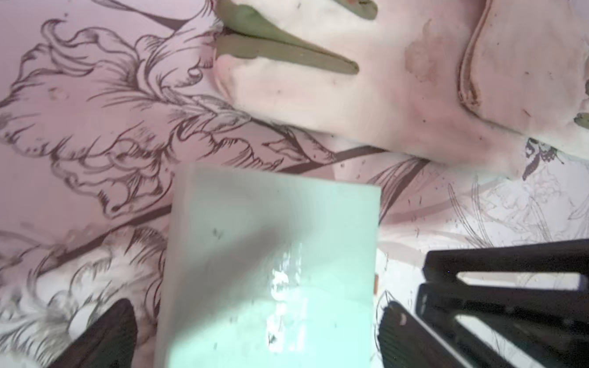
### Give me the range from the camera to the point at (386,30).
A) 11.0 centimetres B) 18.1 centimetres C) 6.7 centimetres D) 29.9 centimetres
B)

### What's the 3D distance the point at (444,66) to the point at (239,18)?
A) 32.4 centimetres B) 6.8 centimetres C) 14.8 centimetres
C)

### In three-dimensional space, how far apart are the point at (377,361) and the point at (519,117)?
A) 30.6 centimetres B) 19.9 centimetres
B)

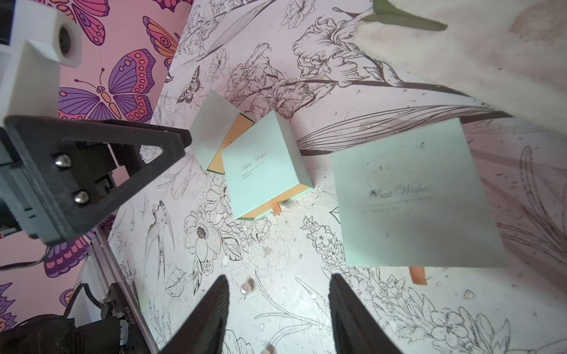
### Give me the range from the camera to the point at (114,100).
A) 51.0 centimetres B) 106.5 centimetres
A)

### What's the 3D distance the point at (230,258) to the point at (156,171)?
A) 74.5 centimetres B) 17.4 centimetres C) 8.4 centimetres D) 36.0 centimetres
B)

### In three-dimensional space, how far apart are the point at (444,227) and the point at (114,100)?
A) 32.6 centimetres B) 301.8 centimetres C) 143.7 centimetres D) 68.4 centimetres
D)

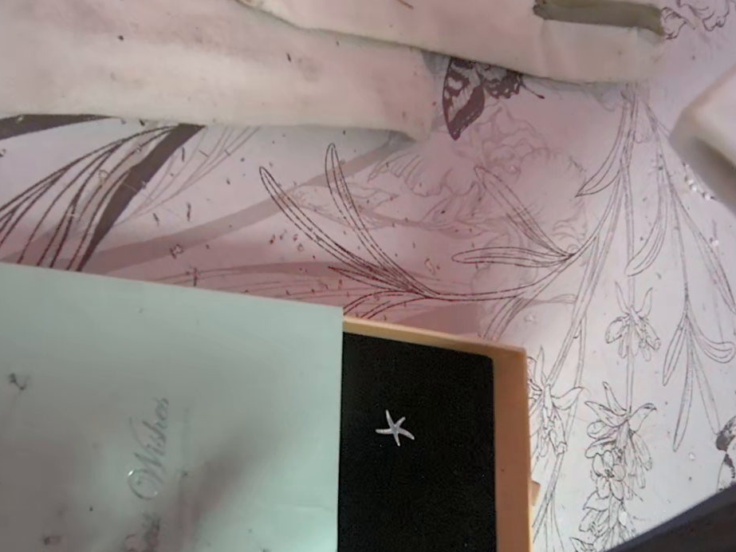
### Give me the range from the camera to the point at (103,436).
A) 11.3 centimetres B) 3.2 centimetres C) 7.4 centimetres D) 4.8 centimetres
A)

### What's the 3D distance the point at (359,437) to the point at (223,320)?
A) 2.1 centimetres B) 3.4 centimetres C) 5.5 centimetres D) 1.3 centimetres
C)

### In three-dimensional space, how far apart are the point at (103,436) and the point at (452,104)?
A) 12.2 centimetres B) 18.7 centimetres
B)

